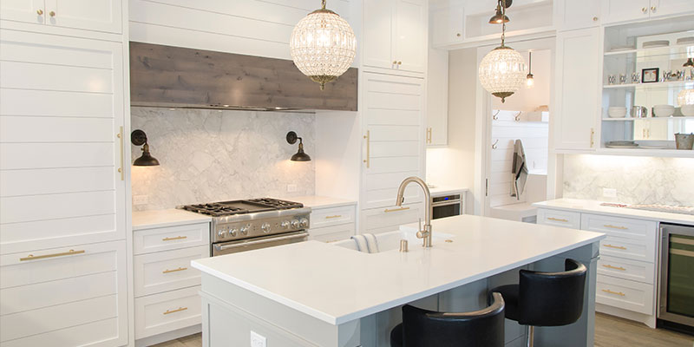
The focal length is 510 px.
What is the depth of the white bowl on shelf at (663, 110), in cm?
430.1
